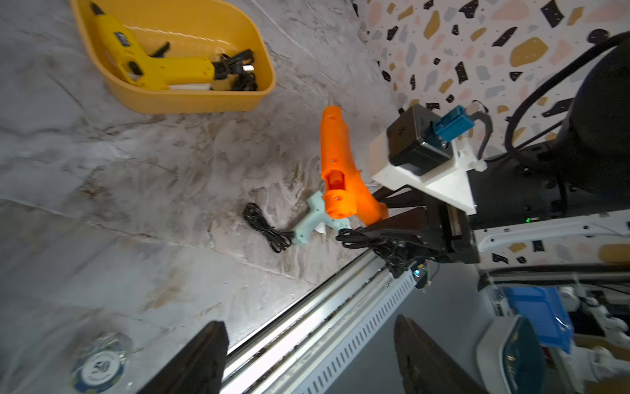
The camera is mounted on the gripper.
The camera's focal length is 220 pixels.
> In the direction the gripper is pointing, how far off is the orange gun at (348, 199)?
About 104 millimetres.
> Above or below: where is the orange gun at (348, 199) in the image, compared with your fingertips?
Above.
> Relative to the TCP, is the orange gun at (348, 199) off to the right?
yep
